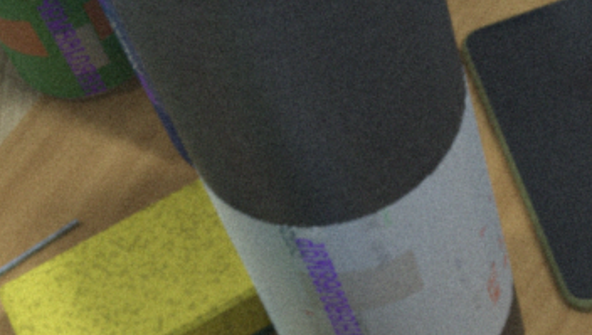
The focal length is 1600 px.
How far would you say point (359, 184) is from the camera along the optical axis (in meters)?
0.454

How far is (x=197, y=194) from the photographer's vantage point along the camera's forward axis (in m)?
0.640

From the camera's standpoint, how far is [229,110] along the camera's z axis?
0.426 meters

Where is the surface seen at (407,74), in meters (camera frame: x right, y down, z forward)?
(0.030, -0.025, 0.434)

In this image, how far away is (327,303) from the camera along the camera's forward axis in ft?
1.665

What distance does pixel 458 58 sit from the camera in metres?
0.471

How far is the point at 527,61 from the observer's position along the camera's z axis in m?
0.671

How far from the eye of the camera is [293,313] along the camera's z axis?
525mm

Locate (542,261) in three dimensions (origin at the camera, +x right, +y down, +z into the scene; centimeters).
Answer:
(9.7, 3.7, 62.4)

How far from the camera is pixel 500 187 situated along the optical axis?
2.128ft

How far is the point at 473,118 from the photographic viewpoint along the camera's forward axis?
1.628 feet
